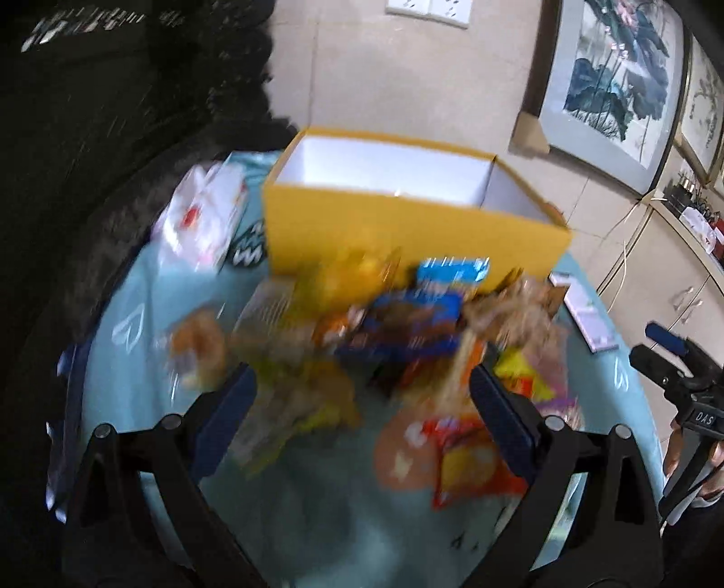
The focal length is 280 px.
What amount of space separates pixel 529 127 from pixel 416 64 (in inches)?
11.31

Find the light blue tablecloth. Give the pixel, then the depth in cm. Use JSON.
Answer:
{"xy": [317, 511], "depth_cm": 15.0}

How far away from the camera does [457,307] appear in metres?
0.237

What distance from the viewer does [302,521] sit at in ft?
0.469

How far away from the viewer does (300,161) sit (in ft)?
1.257

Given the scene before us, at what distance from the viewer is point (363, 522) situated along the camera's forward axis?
0.147 m

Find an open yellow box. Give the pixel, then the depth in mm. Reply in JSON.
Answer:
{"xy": [407, 235], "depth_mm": 247}

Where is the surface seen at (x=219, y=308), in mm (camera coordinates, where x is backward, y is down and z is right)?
(-270, 21, -151)

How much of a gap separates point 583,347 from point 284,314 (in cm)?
36.8

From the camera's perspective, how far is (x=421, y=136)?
54.6 centimetres

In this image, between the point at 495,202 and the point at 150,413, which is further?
the point at 495,202

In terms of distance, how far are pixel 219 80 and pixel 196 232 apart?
33.5 cm

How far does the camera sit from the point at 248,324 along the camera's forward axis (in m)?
0.219

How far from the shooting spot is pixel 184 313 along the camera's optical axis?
0.255 metres

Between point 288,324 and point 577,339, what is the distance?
359mm

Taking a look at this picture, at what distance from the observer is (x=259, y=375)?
0.633ft

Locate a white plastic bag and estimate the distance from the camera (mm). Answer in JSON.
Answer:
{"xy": [204, 217], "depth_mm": 291}

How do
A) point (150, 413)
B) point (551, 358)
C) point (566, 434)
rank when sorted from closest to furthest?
point (566, 434)
point (150, 413)
point (551, 358)

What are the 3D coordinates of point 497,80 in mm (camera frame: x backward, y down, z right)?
(-431, -461, 302)

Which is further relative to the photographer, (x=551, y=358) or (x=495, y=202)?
(x=495, y=202)
